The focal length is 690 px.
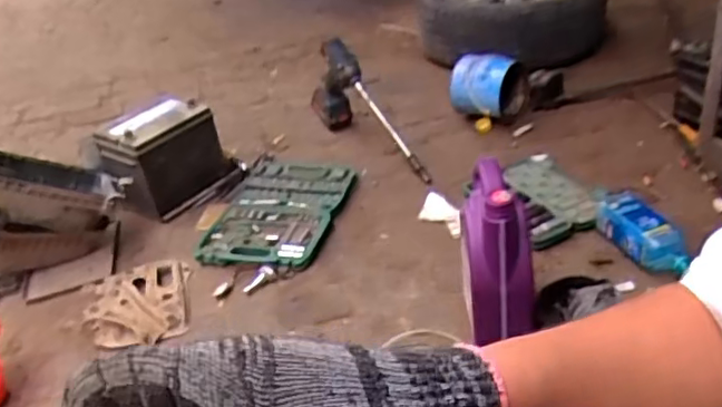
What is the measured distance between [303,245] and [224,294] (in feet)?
0.60

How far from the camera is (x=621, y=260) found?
123.2 cm

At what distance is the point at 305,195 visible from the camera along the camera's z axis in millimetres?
1466

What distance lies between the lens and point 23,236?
1.28 metres

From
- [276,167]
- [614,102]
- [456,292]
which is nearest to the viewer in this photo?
[456,292]

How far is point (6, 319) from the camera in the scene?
1262 millimetres

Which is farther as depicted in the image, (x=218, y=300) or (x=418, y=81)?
(x=418, y=81)

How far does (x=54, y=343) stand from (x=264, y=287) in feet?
1.16

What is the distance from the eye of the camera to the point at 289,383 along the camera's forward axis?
20.5 cm

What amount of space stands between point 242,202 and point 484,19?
2.971 ft

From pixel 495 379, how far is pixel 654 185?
4.415ft

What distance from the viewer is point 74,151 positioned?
173.4cm

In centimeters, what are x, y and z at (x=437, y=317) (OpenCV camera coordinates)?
(13.3, 19.7, 116.5)

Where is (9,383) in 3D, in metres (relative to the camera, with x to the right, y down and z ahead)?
(-0.553, 0.286, 1.115)

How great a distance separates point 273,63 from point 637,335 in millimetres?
1962

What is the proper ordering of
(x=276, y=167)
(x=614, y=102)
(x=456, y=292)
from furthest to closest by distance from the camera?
(x=614, y=102) → (x=276, y=167) → (x=456, y=292)

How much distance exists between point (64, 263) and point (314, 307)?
1.643 feet

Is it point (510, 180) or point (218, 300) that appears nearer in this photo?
point (218, 300)

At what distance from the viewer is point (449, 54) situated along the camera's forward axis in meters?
1.88

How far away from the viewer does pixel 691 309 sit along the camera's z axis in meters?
0.33

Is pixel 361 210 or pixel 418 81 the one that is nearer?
pixel 361 210

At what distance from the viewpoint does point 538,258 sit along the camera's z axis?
49.24 inches

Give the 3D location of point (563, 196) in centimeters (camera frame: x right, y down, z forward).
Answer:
(42.3, -1.2, 140.5)
